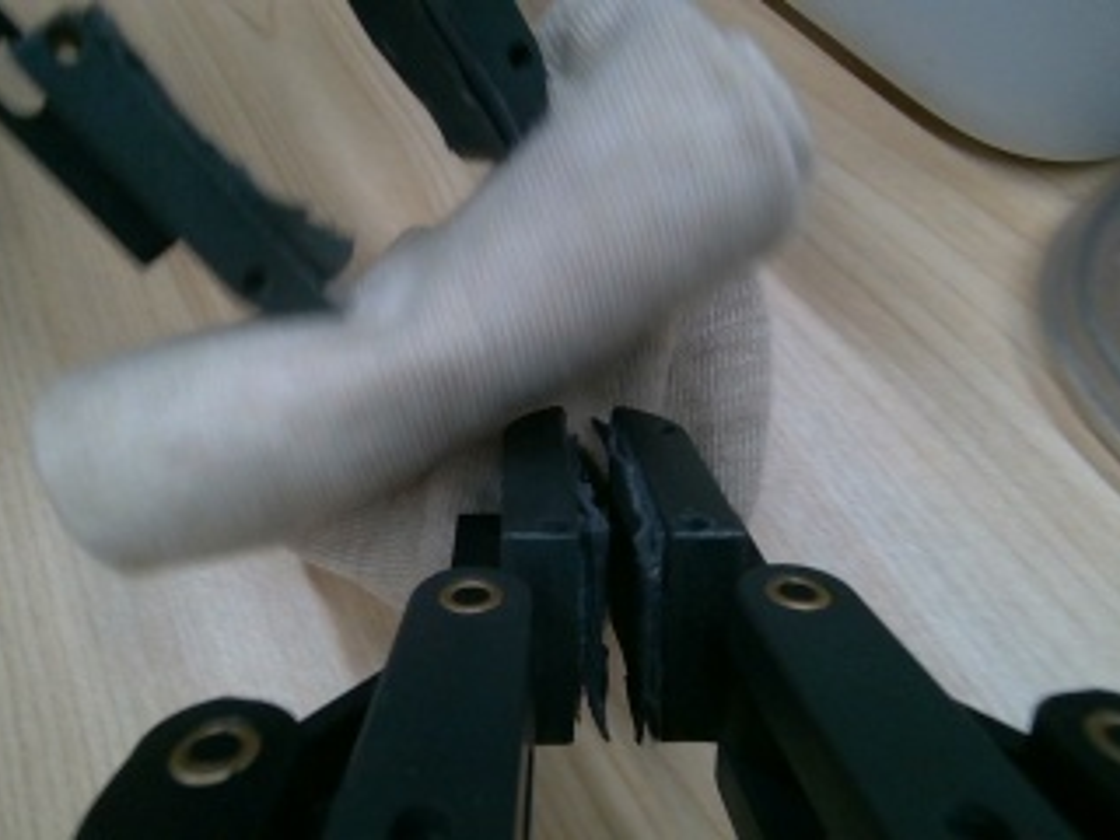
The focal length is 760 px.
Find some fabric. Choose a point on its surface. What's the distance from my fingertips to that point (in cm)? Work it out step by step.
Where the fingertips would meet: pixel (580, 464), depth ≈ 11.2 cm
Fabric: pixel (295, 428), depth ≈ 7.6 cm
Forward = object depth − fingertip depth = 7.6 − 11.2 = -3.6 cm
Right of the fingertips ≈ -3.1 cm
Down from the fingertips ≈ -0.6 cm
Total distance = √(forward² + right² + down²) = √((-3.6)² + (-3.1)² + (-0.6)²) = 4.8 cm
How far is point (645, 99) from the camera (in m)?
0.078
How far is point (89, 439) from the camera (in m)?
0.076
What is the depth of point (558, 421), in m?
0.082
